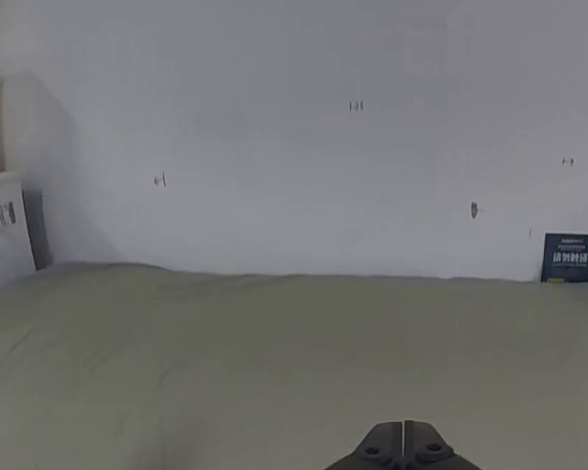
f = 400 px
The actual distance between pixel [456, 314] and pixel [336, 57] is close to 756 mm.
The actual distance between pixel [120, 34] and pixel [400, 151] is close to 1035 mm.
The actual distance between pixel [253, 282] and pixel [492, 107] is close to 796 mm.
